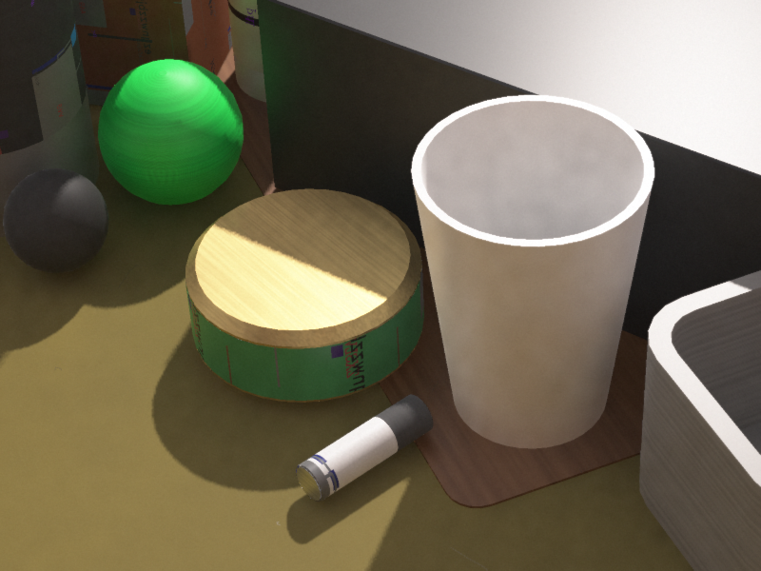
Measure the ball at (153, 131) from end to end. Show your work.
Physical size ≈ 5.6 cm
Opposite edges: (98, 131), (243, 131)
Size in the image = 243 − 98 = 145 px
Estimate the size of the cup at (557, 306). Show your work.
Physical size ≈ 11.9 cm
Opposite edges: (518, 96), (581, 434)
Size in the image = √((581 − 518)² + (434 − 96)²) = 344 px
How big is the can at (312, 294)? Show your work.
Physical size ≈ 8.3 cm
Opposite edges: (188, 301), (422, 289)
Size in the image = √((422 − 188)² + (301 − 289)²) = 234 px
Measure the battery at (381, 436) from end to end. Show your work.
Physical size ≈ 5.2 cm
Opposite edges: (302, 487), (427, 408)
Size in the image = √((427 − 302)² + (487 − 408)²) = 148 px
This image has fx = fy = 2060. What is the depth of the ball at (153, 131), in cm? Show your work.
Distance = focal length × physical size ÷ size in the image = 2060 × 5.6 ÷ 145 = 79.6 cm
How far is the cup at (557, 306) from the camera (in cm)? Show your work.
Distance = focal length × physical size ÷ size in the image = 2060 × 11.9 ÷ 344 = 71.3 cm
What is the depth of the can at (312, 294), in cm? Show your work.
Distance = focal length × physical size ÷ size in the image = 2060 × 8.3 ÷ 234 = 73.1 cm
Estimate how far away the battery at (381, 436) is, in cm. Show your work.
Distance = focal length × physical size ÷ size in the image = 2060 × 5.2 ÷ 148 = 72.4 cm
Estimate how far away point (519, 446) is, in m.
0.709
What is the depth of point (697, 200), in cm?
69.1
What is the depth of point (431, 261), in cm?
67.1
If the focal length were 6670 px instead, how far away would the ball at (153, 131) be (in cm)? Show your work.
Distance = focal length × physical size ÷ size in the image = 6670 × 5.6 ÷ 145 = 257.6 cm
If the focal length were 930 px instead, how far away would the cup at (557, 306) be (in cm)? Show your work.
Distance = focal length × physical size ÷ size in the image = 930 × 11.9 ÷ 344 = 32.2 cm
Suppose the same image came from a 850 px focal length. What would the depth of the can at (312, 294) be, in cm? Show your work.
Distance = focal length × physical size ÷ size in the image = 850 × 8.3 ÷ 234 = 30.1 cm
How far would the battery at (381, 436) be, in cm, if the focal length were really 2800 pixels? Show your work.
Distance = focal length × physical size ÷ size in the image = 2800 × 5.2 ÷ 148 = 98.4 cm
